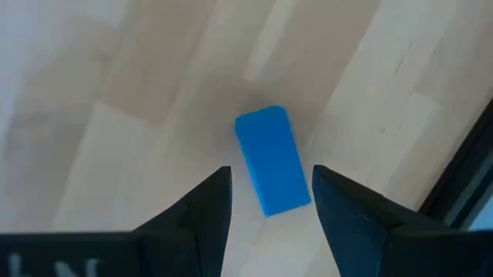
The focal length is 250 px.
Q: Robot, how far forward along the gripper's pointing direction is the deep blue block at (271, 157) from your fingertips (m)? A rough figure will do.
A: ~0.04 m
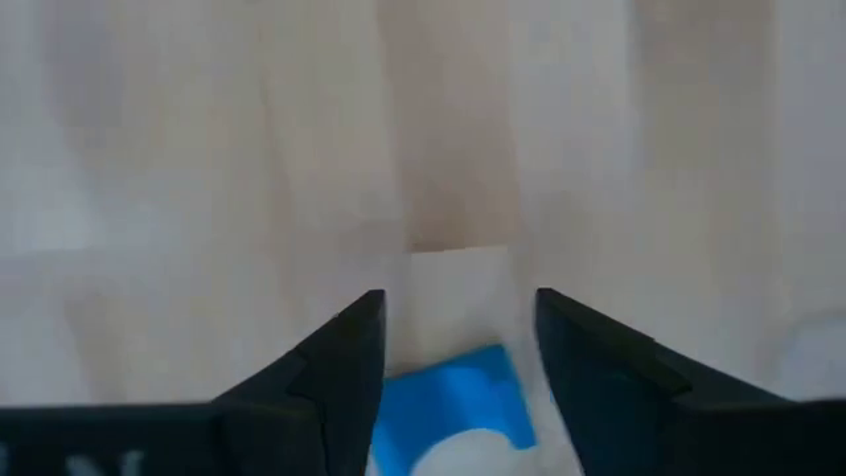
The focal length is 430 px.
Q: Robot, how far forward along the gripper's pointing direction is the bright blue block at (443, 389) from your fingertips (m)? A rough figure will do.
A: ~0.05 m
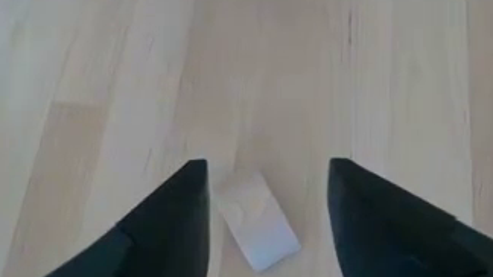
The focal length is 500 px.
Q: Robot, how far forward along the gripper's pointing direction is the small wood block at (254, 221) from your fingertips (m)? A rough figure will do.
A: ~0.14 m
